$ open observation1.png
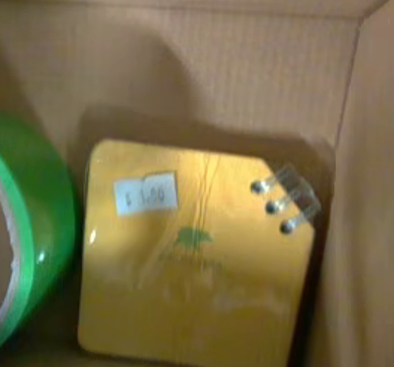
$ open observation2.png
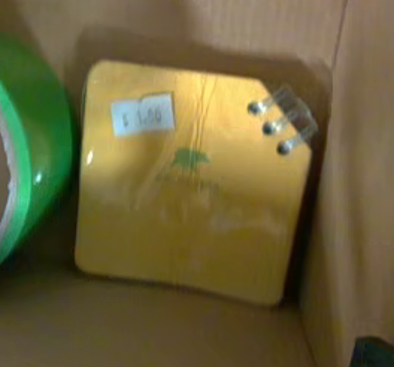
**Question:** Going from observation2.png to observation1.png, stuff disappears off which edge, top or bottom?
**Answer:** Bottom

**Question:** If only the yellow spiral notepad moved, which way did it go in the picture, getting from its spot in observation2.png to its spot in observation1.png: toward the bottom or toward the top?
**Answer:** Toward the bottom

